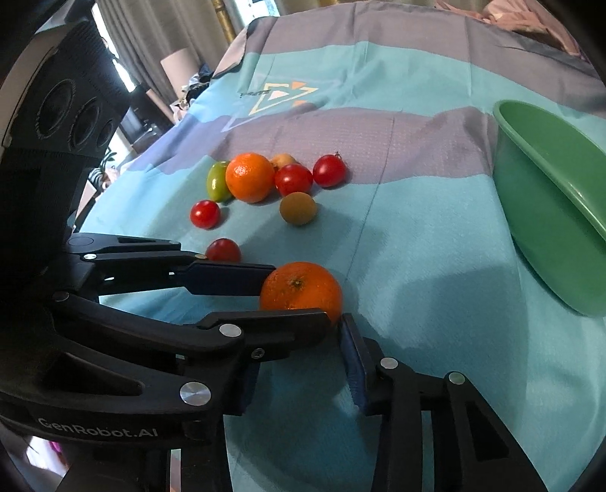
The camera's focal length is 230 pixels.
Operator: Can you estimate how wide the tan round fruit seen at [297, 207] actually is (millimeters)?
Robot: 26
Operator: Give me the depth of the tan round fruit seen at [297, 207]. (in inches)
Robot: 6.5
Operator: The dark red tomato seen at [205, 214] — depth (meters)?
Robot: 0.190
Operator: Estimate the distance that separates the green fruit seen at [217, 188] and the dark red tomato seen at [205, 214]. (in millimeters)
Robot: 31
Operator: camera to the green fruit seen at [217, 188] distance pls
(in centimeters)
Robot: 20.3
